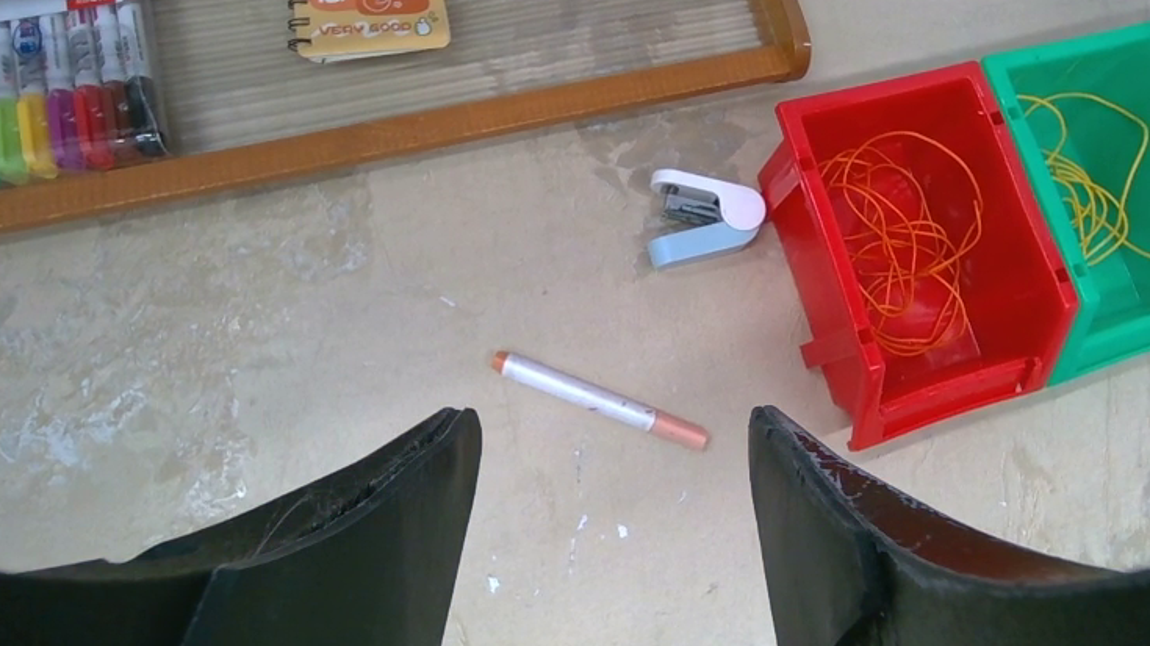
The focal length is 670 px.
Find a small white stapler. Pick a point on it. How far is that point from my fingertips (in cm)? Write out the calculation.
Where the fingertips would meet: at (611, 422), depth ≈ 14.8 cm
Small white stapler: at (717, 207), depth ≈ 38.2 cm
Forward = object depth − fingertip depth = 38.2 − 14.8 = 23.4 cm
Right of the fingertips ≈ 4.8 cm
Down from the fingertips ≈ -8.2 cm
Straight-line distance = √(forward² + right² + down²) = √(23.4² + 4.8² + (-8.2)²) = 25.3 cm
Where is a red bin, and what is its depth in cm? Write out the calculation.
Location: (902, 388)
Opposite edges: (858, 88), (968, 409)
Size in the image = √((968 − 858)² + (409 − 88)²) = 339 px
Physical size ≈ 18.1 cm
Depth = focal length × physical size / size in the image = 670 × 18.1 / 339 = 35.8 cm
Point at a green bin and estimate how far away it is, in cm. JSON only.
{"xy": [1122, 55], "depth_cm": 38.3}
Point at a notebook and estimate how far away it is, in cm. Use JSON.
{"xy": [366, 5], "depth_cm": 37.0}
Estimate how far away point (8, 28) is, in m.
0.34
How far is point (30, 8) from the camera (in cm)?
34.1
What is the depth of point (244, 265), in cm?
36.2
